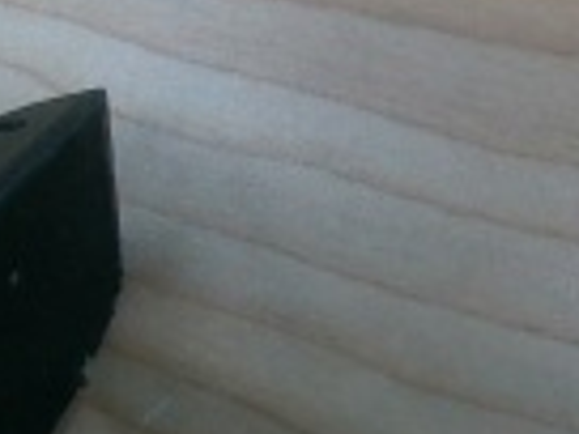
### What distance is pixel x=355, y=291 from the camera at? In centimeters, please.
10.2cm.

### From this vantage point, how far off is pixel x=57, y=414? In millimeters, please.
92mm.

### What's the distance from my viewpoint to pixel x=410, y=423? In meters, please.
0.097m.

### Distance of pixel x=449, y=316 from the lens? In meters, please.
0.100m.

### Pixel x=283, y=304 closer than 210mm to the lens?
Yep.

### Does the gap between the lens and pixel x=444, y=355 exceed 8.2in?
Nope.

